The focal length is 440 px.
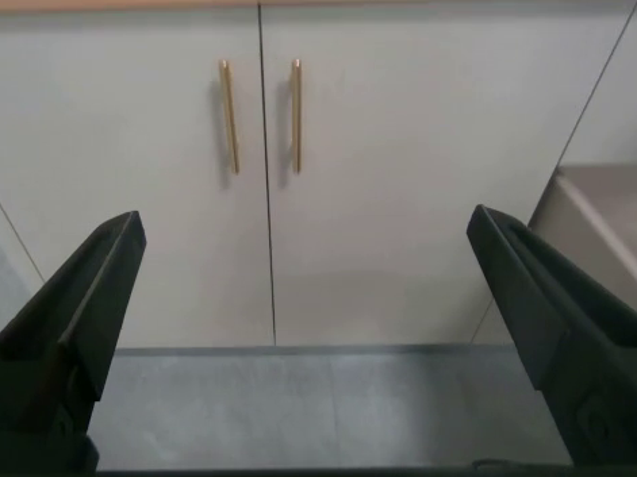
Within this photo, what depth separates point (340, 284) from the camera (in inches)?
30.92

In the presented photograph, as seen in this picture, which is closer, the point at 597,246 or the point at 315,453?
the point at 597,246

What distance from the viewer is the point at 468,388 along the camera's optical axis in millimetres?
969

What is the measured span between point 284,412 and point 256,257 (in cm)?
38.5

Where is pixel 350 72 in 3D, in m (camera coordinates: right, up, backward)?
(0.038, 0.197, -0.523)

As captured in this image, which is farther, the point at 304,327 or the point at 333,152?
the point at 304,327

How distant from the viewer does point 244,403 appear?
91.4 cm

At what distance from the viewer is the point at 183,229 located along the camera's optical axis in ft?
2.18

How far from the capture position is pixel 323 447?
0.86 m

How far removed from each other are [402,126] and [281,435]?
2.122 feet

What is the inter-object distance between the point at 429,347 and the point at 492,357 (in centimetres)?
14.7

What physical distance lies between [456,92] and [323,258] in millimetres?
326

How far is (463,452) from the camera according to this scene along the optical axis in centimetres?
87.4

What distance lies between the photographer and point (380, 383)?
967mm

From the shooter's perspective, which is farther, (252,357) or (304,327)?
(252,357)

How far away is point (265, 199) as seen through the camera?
64.1 centimetres

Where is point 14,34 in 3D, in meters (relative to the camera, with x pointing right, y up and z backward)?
(-0.339, 0.229, -0.450)

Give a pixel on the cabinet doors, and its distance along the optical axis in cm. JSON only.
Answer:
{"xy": [258, 197], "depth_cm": 63.8}
